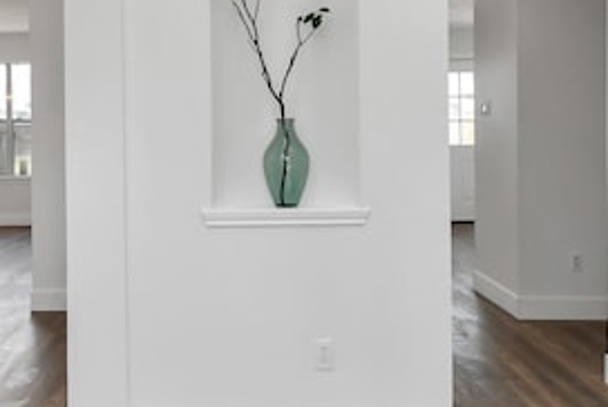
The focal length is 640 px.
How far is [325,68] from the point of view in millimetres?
2717

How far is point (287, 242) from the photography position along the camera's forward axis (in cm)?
260

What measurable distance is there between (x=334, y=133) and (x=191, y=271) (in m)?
0.83

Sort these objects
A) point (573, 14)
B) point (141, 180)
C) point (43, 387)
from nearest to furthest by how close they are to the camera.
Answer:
point (141, 180)
point (43, 387)
point (573, 14)

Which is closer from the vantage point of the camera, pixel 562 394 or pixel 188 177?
pixel 188 177

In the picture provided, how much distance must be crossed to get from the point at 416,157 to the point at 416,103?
0.69 ft

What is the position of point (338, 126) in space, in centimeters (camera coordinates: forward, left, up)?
(273, -13, 33)

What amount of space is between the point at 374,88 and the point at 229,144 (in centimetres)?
66

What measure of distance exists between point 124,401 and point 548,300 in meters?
3.02

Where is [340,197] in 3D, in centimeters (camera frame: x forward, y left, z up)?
(275, -14, 4)

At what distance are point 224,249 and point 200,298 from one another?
217 mm

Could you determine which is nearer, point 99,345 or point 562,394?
point 99,345

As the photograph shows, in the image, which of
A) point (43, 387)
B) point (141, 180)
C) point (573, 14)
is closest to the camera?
point (141, 180)

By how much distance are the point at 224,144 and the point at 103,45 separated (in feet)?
2.17

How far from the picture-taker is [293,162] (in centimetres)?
267

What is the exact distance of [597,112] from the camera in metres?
4.41

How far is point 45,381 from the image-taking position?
328 centimetres

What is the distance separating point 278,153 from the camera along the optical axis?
8.74ft

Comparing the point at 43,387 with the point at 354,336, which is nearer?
the point at 354,336

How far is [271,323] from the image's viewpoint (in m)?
2.63

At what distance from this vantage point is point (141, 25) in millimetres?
2427

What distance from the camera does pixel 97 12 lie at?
2.35m

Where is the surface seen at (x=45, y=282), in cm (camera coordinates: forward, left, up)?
(462, 190, -57)
